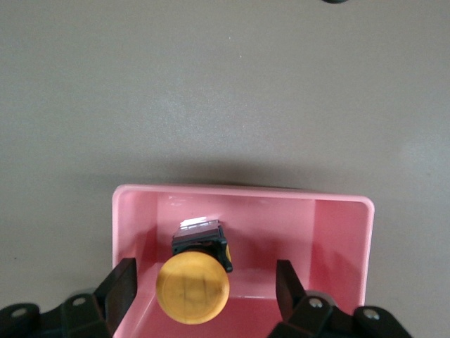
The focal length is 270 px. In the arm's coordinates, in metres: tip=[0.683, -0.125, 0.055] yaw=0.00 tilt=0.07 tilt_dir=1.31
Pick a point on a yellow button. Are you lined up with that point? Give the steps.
Yellow button: pixel (193, 284)
Where the gripper would land: (208, 269)
Error right in the picture ≈ -0.007 m
Error up in the picture ≈ 0.002 m
Picture right, in the arm's axes = (cos(yaw), sin(yaw)) = (cos(0.00), sin(0.00)) = (1.000, 0.000)
Picture up, in the arm's axes = (-sin(yaw), cos(yaw)) = (0.000, 1.000)
Move = error right * picture right + error up * picture up = -0.007 * (1.000, 0.000) + 0.002 * (0.000, 1.000) = (-0.007, 0.002) m
Target = tip + move = (0.683, -0.125) + (-0.007, 0.002) = (0.676, -0.123) m
Length of the move = sqrt((-0.007)^2 + 0.002^2) = 0.007 m
Lined up (within 0.02 m)? 0.007 < 0.02, so yes
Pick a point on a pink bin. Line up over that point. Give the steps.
Pink bin: pixel (320, 232)
Where the gripper would land: (208, 269)
Error right in the picture ≈ 0.084 m
Error up in the picture ≈ 0.009 m
Picture right, in the arm's axes = (cos(yaw), sin(yaw)) = (cos(0.00), sin(0.00)) = (1.000, 0.000)
Picture up, in the arm's axes = (-sin(yaw), cos(yaw)) = (0.000, 1.000)
Move = error right * picture right + error up * picture up = 0.084 * (1.000, 0.000) + 0.009 * (0.000, 1.000) = (0.084, 0.009) m
Target = tip + move = (0.683, -0.125) + (0.084, 0.009) = (0.767, -0.116) m
Length of the move = sqrt(0.084^2 + 0.009^2) = 0.084 m
Already lined up (within 0.02 m)? 0.084 >= 0.02, so no
